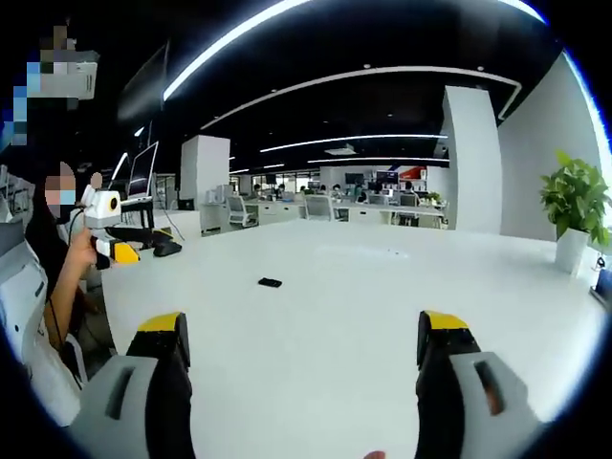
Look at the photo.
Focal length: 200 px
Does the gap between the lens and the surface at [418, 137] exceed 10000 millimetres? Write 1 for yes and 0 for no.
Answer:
0
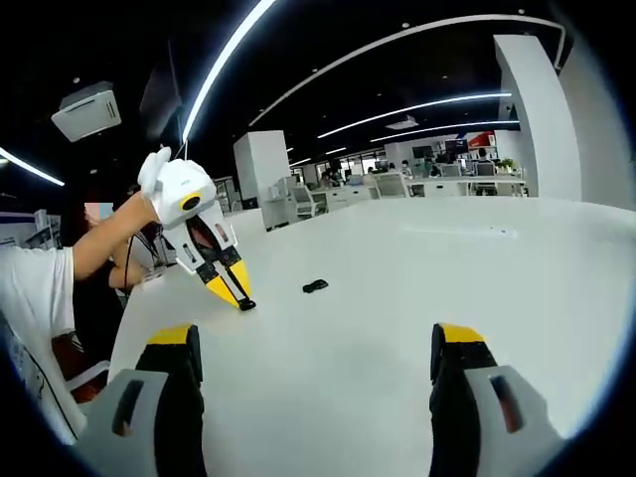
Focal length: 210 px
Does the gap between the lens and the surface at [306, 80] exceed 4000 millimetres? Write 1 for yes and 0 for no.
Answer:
0
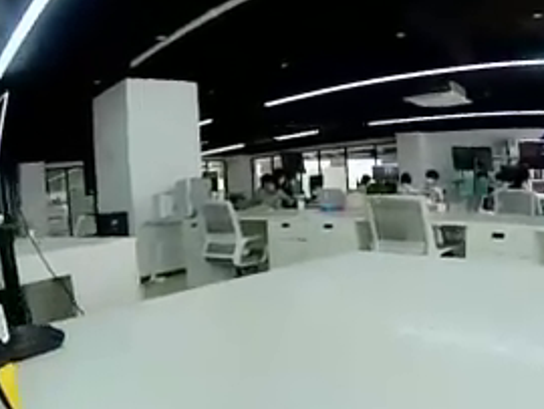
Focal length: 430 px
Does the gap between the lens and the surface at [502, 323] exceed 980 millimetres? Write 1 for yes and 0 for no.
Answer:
0
